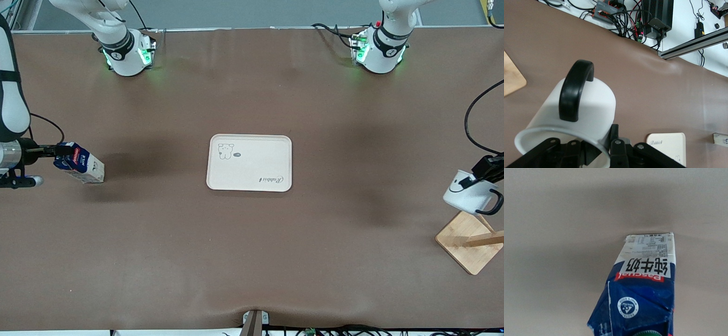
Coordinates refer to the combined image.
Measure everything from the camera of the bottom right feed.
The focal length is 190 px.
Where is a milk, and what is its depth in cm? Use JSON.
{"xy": [640, 319], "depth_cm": 14.5}
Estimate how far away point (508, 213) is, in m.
0.309
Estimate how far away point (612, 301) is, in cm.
15.0
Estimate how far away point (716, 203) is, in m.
0.268
